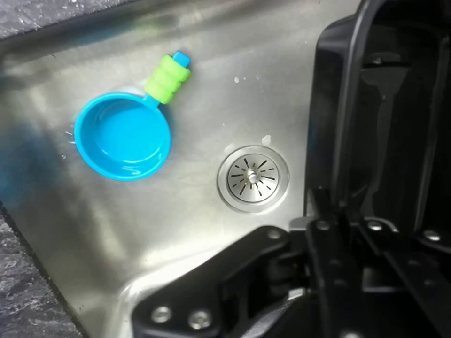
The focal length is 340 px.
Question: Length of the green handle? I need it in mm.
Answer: around 51 millimetres

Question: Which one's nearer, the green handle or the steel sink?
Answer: the green handle

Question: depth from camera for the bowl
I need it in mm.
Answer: around 481 millimetres

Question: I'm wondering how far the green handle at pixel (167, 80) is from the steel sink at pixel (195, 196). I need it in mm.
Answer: around 198 millimetres

